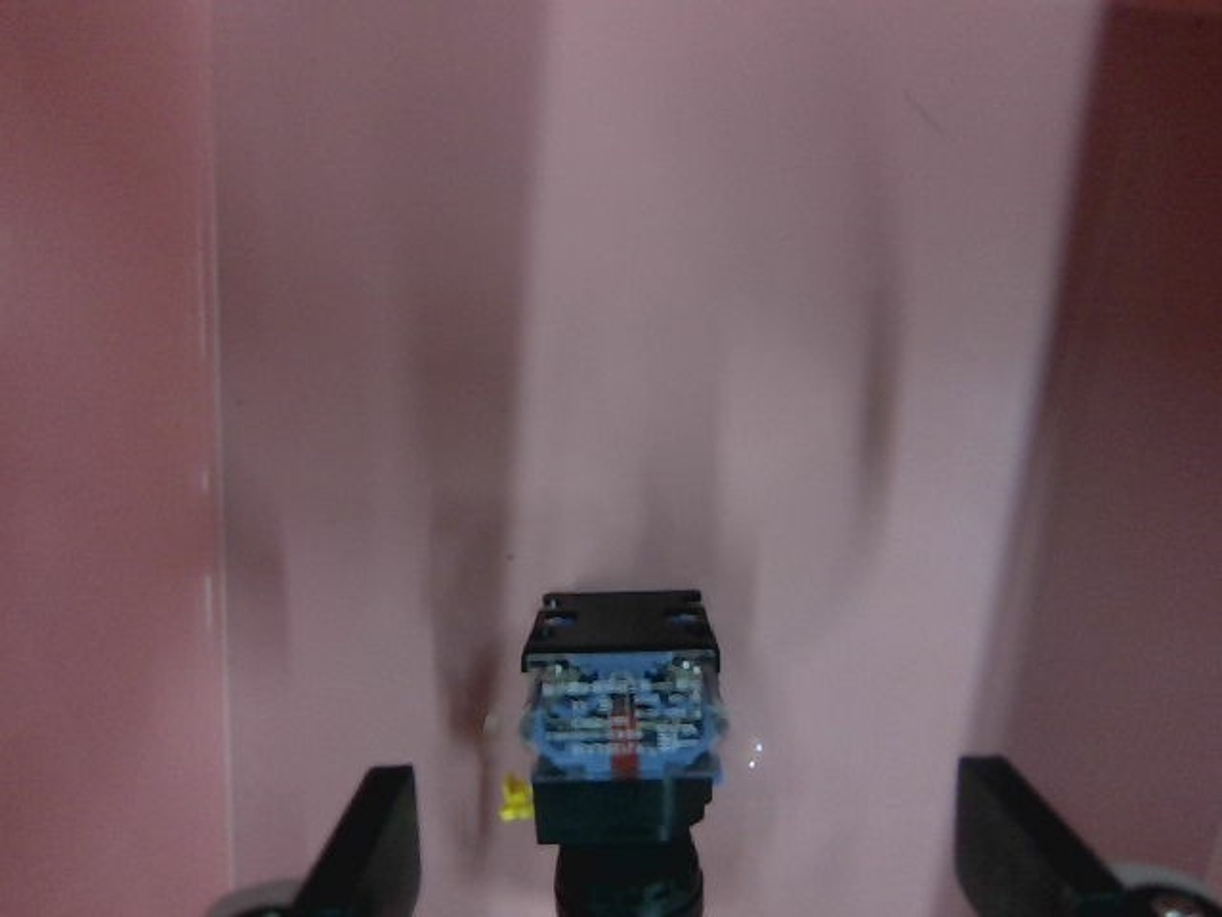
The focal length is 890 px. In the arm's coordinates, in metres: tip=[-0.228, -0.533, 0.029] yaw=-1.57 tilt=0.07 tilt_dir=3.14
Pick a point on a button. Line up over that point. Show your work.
Button: pixel (625, 717)
Going straight down, the gripper lands at: (681, 780)
Error right in the picture ≈ -0.010 m
Error up in the picture ≈ 0.015 m
Picture right, in the arm's axes = (cos(yaw), sin(yaw)) = (cos(-1.57), sin(-1.57)) = (0.001, -1.000)
Picture up, in the arm's axes = (-sin(yaw), cos(yaw)) = (1.000, 0.001)
Move = error right × picture right + error up × picture up = -0.010 × (0.001, -1.000) + 0.015 × (1.000, 0.001) = (0.015, 0.010) m
New position = tip + move = (-0.228, -0.533) + (0.015, 0.010) = (-0.213, -0.523) m
Length of the move = √(0.015² + 0.010²) = 0.018 m
Lined up to begin with (within 0.02 m)? 0.018 < 0.02, so yes
